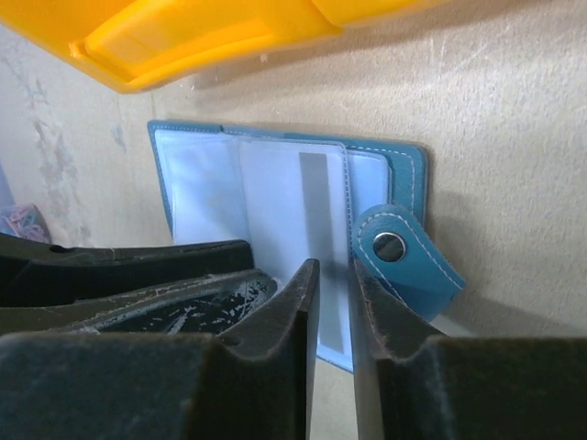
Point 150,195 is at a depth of 0.264 m.
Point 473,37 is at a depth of 0.101 m.
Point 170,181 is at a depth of 0.223 m.
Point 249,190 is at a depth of 0.177 m.
